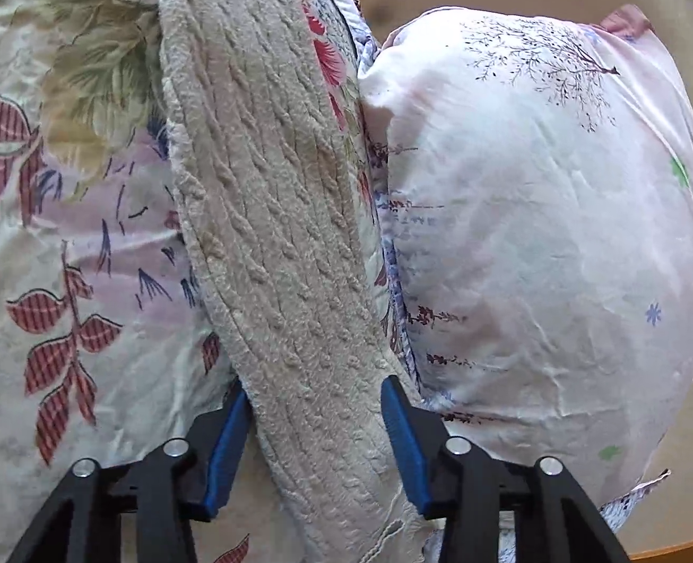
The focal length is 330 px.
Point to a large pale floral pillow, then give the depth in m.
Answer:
[534,251], 0.174 m

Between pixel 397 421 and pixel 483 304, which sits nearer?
pixel 397 421

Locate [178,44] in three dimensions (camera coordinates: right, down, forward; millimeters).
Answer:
(-54, -83, 78)

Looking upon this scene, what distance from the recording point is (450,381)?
9.66 inches

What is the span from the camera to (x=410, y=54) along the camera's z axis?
18.2 centimetres

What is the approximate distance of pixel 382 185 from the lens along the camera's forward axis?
22.8cm

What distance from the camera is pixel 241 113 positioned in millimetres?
112

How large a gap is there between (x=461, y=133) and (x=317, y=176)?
9.2cm

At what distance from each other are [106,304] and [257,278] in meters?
0.058

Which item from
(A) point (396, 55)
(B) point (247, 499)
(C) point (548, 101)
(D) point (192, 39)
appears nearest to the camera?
(D) point (192, 39)

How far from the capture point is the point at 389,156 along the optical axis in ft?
0.678

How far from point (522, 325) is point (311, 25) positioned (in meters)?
0.230

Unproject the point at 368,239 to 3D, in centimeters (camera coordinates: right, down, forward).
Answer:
(1.4, -2.7, 20.9)

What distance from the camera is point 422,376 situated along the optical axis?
27.1 cm

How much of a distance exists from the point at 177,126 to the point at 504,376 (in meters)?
0.241

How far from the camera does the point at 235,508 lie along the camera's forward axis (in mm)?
104

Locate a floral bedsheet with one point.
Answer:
[2,277]

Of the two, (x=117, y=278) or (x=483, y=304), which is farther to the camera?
(x=483, y=304)

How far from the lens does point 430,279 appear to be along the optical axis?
21.8 cm
